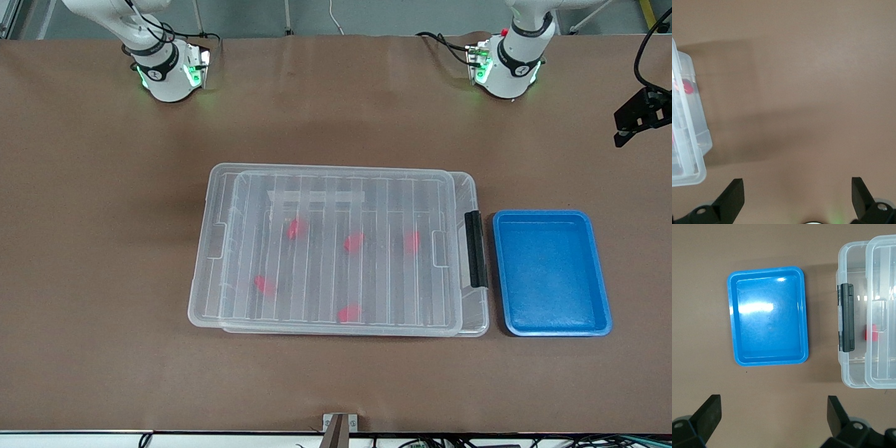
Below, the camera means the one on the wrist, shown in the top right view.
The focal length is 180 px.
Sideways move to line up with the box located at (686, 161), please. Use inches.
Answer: 12.2 in left
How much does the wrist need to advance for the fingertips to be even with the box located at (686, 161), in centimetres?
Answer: about 30.3 cm
